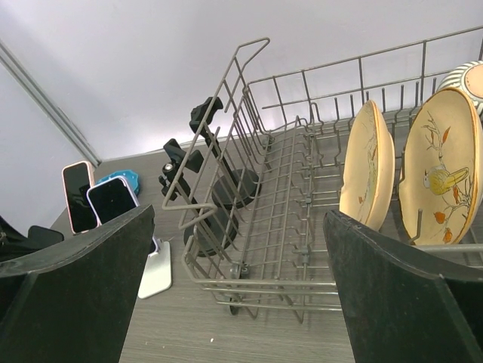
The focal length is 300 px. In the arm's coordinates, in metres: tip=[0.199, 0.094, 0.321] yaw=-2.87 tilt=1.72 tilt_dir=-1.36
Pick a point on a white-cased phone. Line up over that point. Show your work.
White-cased phone: pixel (112, 200)
Spot straight below the gripper: below the picture
Gap right in the picture ≈ -0.293 m
Gap up in the picture ≈ 0.257 m
Picture right, in the arm's axes = (cos(yaw), sin(yaw)) = (cos(-2.87), sin(-2.87)) = (-0.963, -0.268)
Picture up, in the arm's axes = (-sin(yaw), cos(yaw)) = (0.268, -0.963)
Move = gap right · picture right + gap up · picture up = -0.293 · (-0.963, -0.268) + 0.257 · (0.268, -0.963) = (0.351, -0.169) m
Target = tip + move = (0.199, 0.094) + (0.351, -0.169) = (0.550, -0.075) m
Distance to move = √(0.351² + (-0.169)²) = 0.390 m
Already lined up (within 0.02 m)? 0.390 ≥ 0.02, so no
